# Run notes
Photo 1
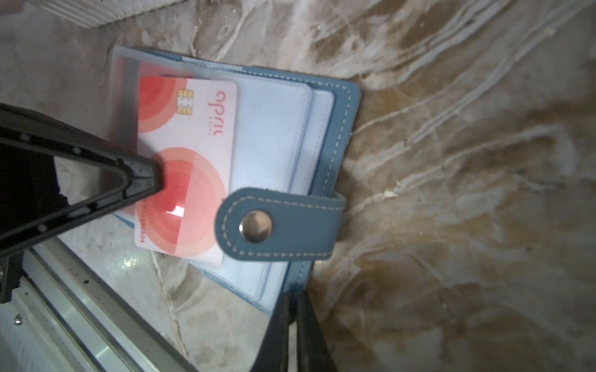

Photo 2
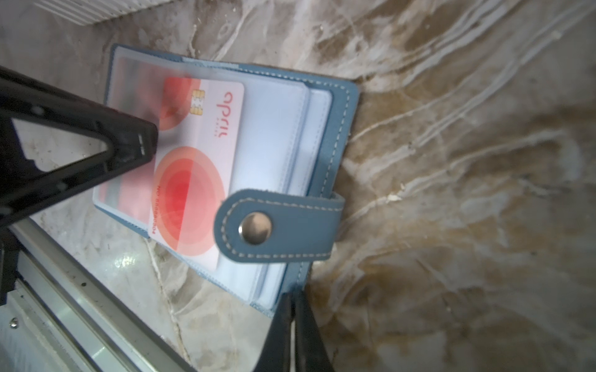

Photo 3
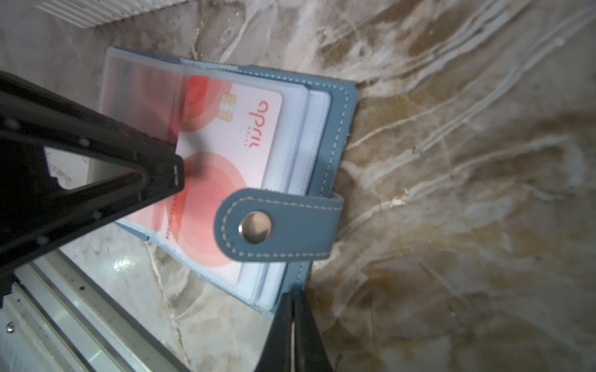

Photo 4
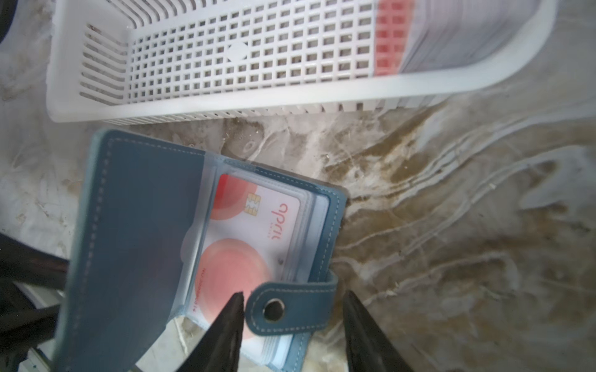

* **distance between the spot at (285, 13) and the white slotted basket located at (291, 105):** 86 mm.
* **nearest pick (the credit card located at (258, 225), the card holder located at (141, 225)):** The card holder.
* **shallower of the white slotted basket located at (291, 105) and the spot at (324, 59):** The white slotted basket located at (291, 105).
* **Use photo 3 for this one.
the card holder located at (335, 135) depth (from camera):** 82 mm.
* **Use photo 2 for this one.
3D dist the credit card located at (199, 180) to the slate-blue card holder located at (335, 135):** 70 mm.
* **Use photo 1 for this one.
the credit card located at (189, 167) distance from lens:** 106 mm.
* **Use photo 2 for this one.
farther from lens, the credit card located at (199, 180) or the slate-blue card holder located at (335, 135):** The credit card.
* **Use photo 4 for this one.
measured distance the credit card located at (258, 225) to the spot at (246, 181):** 25 mm.
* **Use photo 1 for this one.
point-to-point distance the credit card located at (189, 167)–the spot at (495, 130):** 126 mm.
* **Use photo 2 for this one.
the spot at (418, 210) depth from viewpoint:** 80 mm.
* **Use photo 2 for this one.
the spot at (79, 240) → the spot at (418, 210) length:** 238 mm.
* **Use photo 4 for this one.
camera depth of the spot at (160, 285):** 112 mm.
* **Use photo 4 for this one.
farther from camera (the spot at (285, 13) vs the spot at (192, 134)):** The spot at (192, 134).
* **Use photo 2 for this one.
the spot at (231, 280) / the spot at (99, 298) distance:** 146 mm.
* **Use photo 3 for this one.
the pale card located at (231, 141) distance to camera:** 94 mm.
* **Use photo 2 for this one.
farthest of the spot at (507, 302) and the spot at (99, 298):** The spot at (99, 298).
